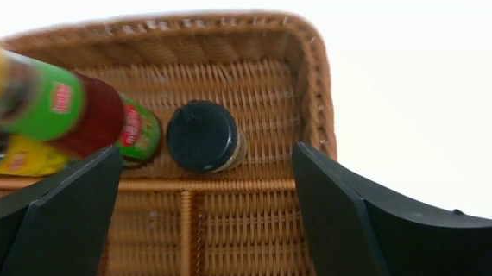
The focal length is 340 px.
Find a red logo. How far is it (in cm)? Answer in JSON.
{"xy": [61, 98], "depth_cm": 16.6}
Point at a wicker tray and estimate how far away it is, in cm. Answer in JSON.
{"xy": [209, 242], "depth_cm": 27.6}
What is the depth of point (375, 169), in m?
0.277
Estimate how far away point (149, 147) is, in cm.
26.7
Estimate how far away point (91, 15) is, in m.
0.349
